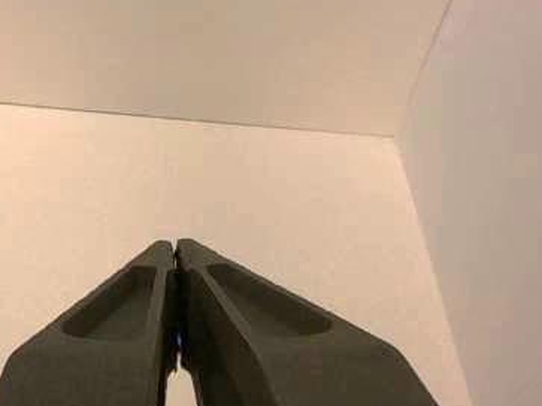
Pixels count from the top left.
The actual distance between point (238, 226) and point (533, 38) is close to 28.0 cm.
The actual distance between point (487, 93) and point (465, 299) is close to 16.9 cm.
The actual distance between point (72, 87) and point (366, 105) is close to 30.2 cm.
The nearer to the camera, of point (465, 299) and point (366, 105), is point (465, 299).
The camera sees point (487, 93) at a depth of 54.9 cm.
